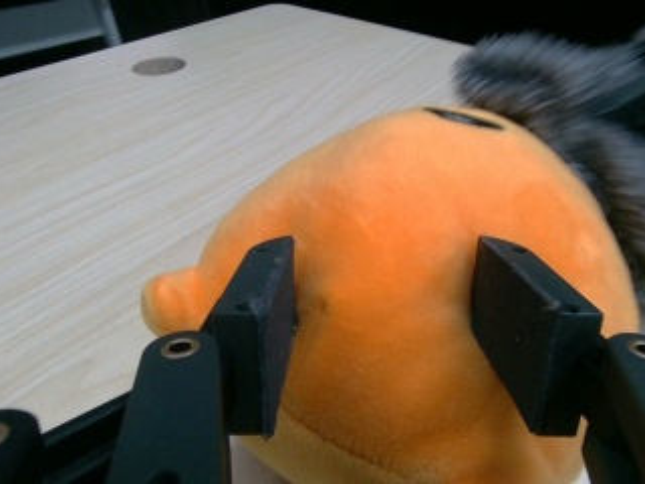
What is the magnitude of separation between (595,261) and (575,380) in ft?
0.139

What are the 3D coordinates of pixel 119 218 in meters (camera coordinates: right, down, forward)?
(-0.114, -0.013, 0.254)

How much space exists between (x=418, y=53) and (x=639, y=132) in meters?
0.346

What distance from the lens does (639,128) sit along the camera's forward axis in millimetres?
143

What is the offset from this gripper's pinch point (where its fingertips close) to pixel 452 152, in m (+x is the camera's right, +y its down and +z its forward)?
(0.019, -0.031, 0.002)

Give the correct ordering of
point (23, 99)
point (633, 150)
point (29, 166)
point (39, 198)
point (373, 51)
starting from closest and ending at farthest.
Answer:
point (633, 150) → point (39, 198) → point (29, 166) → point (23, 99) → point (373, 51)

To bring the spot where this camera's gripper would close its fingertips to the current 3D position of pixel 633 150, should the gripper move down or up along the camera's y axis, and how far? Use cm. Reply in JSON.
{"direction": "up", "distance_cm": 3.9}

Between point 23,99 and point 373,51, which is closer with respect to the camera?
point 23,99

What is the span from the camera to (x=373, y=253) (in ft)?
0.324

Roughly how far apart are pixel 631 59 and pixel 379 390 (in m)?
0.143

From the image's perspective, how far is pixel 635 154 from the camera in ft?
0.465

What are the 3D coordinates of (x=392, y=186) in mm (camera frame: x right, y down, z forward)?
(17, -13, 106)

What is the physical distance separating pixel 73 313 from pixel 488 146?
0.189m

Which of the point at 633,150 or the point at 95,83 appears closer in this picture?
the point at 633,150

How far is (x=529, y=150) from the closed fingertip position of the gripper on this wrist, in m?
0.054

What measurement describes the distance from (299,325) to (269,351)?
0.079 ft

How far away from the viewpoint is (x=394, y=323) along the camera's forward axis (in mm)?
95

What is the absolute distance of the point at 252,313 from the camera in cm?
7.2

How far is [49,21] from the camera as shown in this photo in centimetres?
175.1

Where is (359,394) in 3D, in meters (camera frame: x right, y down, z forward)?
(0.008, 0.033, 0.093)

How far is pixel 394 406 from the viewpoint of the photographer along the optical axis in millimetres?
92

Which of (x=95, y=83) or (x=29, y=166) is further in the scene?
(x=95, y=83)

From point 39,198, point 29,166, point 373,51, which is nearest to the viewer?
point 39,198

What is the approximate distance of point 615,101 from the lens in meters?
0.139

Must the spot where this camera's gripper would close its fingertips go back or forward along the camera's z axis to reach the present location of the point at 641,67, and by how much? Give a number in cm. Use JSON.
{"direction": "forward", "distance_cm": 2.8}

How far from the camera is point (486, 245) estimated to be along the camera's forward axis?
9.3 cm
